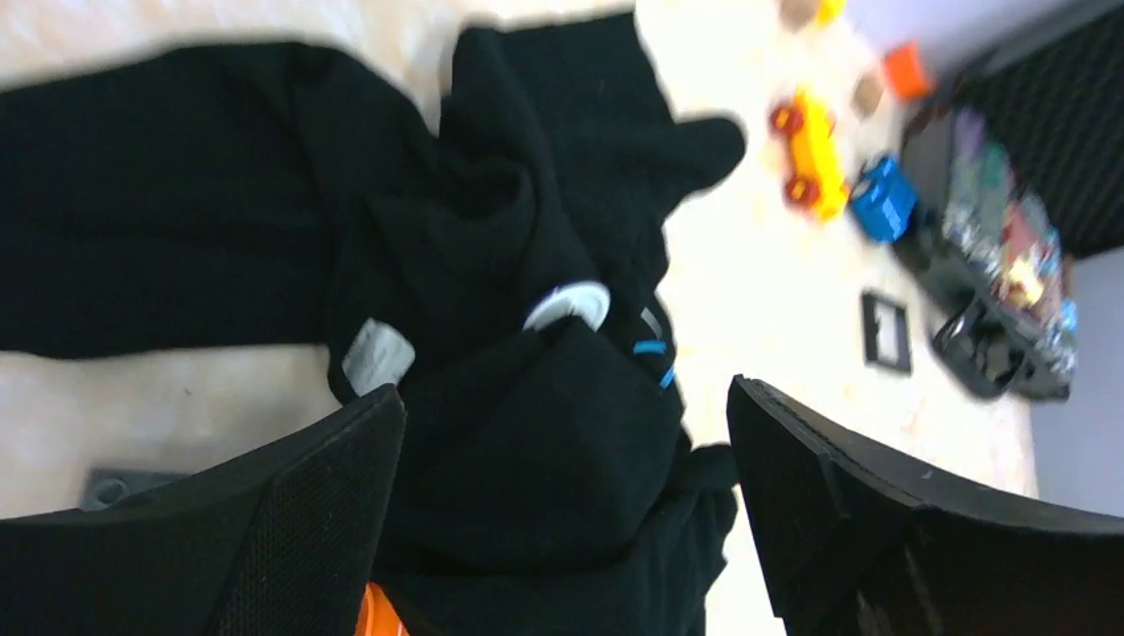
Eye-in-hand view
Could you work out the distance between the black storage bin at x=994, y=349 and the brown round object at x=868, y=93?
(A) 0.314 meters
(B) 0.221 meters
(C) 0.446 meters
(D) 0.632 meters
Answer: A
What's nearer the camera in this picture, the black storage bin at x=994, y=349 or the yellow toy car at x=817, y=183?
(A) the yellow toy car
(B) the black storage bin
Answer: A
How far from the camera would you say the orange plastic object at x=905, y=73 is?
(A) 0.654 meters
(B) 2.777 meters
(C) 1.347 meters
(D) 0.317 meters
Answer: A
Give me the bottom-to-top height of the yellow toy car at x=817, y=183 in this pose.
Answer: 0.029 meters
